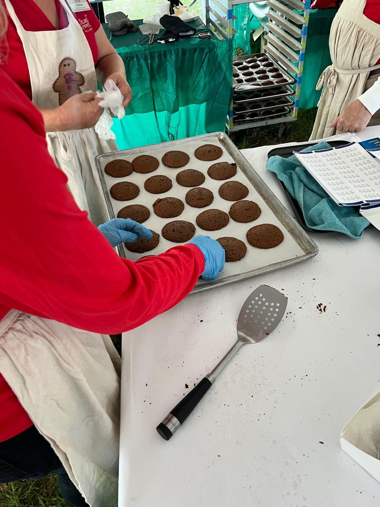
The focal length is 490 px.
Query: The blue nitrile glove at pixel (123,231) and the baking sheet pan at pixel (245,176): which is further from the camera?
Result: The baking sheet pan
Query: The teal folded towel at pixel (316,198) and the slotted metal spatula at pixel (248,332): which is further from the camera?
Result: The teal folded towel
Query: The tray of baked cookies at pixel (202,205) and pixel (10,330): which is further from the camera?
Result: The tray of baked cookies at pixel (202,205)
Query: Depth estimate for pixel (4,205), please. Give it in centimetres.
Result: About 66.0 cm
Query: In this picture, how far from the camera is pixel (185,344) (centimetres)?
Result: About 99.0 cm
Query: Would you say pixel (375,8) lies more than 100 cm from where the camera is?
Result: Yes
